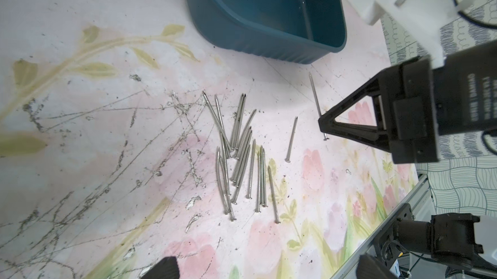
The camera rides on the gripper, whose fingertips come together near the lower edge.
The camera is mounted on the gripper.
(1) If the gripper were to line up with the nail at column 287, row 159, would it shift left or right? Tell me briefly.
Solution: Right, that's it.
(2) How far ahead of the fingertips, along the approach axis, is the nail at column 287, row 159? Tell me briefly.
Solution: Close to 19.6 cm.
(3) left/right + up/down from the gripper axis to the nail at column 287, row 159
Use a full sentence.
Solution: Move the gripper 3.0 cm to the right and 4.3 cm down.
